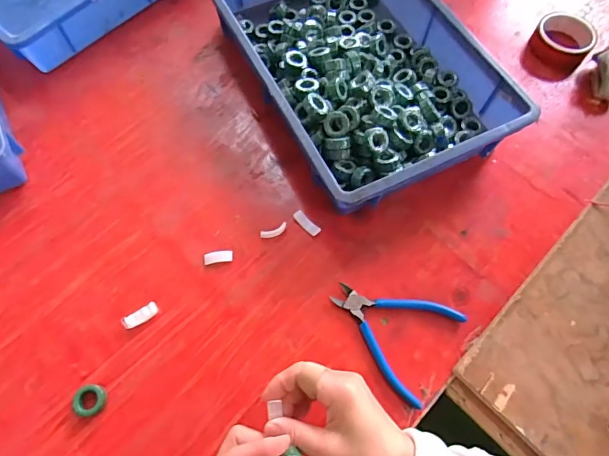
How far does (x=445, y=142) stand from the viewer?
52.1 cm

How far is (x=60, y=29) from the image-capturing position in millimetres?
588

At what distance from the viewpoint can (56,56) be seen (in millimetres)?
614

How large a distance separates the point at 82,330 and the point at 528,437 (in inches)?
19.39

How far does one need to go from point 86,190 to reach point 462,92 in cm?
54.2

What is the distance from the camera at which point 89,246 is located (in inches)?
20.22

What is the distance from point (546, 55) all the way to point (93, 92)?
69.2cm

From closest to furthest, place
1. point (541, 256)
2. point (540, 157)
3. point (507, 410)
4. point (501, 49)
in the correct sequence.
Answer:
point (507, 410) < point (541, 256) < point (540, 157) < point (501, 49)

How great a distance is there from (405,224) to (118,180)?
0.38m

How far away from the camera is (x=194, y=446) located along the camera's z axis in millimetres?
426

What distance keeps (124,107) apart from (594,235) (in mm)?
649

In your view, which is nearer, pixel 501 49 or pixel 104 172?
pixel 104 172

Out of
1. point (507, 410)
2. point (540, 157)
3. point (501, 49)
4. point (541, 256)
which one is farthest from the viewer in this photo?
point (501, 49)

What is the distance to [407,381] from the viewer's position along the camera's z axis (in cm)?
45.7

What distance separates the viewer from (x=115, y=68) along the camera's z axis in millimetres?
632

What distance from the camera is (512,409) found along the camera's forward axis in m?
0.44

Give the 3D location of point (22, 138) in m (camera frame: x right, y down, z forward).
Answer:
(-0.386, -0.123, 0.571)

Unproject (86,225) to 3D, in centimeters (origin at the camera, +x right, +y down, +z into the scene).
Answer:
(-27.4, -0.3, 52.5)

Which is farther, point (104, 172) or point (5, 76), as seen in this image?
point (5, 76)

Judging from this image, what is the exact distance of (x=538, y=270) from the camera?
50.1 centimetres

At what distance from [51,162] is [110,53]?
0.681 feet

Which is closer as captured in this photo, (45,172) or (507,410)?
(507,410)

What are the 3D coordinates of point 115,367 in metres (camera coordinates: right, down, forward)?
(-0.205, 0.152, 0.454)
